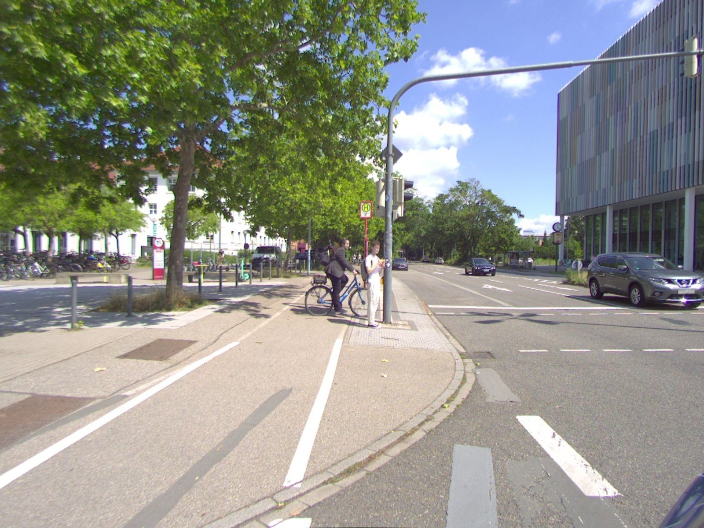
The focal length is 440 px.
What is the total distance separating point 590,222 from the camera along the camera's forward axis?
70226mm

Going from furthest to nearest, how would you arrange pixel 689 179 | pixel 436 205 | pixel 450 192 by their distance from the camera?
pixel 450 192, pixel 436 205, pixel 689 179

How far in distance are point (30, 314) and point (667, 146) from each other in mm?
54592

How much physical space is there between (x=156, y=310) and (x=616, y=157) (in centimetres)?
5962

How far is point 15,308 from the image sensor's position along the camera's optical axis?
10854 mm

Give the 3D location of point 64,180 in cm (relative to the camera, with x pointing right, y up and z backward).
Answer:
(-706, 198, -1088)

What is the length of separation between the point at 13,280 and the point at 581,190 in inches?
2602

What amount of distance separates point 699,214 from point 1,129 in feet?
193

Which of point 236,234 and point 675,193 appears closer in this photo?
point 675,193

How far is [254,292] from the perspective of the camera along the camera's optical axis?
1360 cm

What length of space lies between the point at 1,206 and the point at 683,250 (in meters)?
61.1

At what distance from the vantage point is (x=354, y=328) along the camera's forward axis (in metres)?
8.98

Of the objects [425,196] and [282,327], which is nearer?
[282,327]

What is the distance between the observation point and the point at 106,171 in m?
13.5

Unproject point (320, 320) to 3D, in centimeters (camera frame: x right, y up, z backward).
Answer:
(-67, -118, -957)

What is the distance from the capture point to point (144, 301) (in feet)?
34.8

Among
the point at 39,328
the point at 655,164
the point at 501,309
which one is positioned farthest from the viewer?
the point at 655,164

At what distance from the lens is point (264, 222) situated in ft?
80.0

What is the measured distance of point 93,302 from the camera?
37.7ft

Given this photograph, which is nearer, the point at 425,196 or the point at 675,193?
the point at 675,193

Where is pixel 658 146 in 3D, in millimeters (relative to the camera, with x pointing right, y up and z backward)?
(32865, 12127, -45837)

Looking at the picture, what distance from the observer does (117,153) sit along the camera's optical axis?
37.8 feet

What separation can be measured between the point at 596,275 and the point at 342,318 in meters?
11.2
